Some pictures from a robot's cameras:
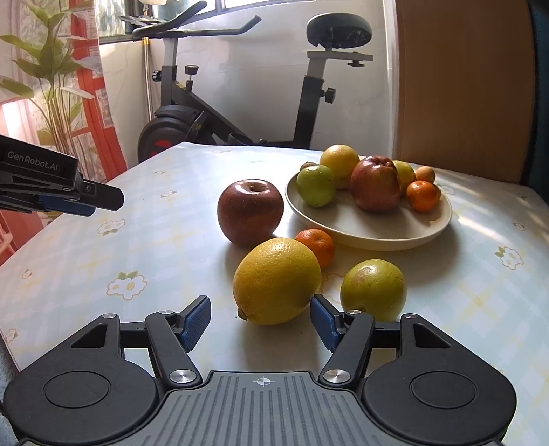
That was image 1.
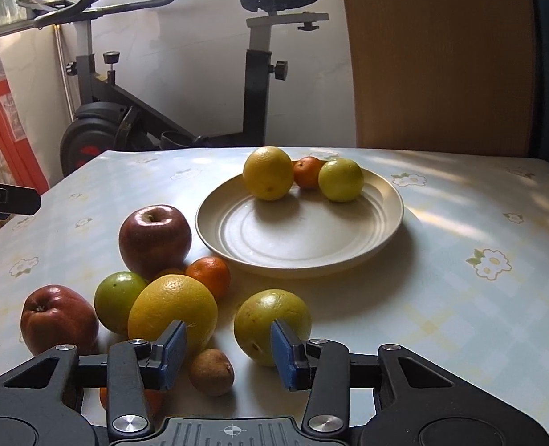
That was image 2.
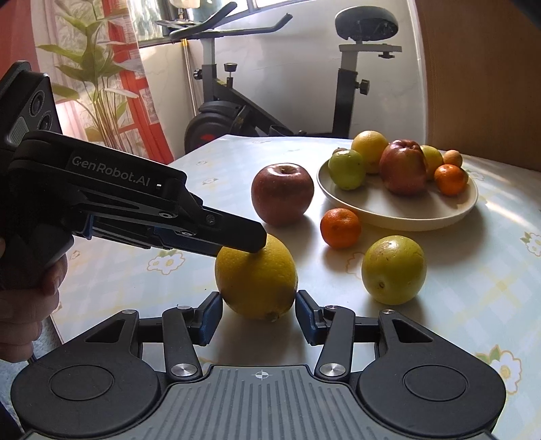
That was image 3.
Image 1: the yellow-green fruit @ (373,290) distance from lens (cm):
14.9
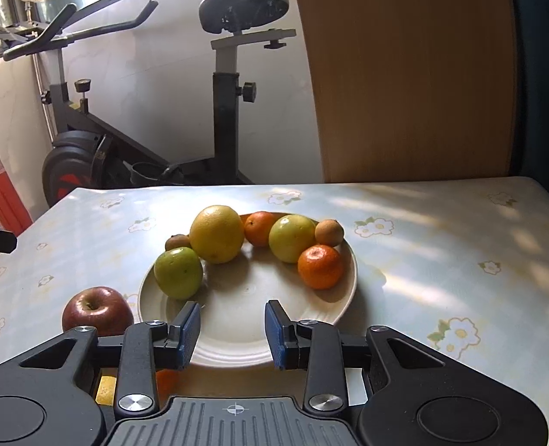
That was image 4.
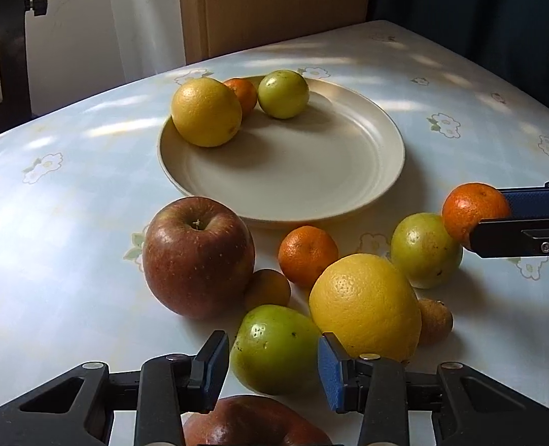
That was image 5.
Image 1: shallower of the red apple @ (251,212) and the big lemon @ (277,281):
big lemon
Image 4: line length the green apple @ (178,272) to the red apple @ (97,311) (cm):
8.1
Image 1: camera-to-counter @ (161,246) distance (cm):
26.8
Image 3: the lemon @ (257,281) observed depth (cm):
12.4
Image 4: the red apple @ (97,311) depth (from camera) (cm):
22.5
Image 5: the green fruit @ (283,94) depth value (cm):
32.8
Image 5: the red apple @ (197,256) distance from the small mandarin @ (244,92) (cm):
20.0
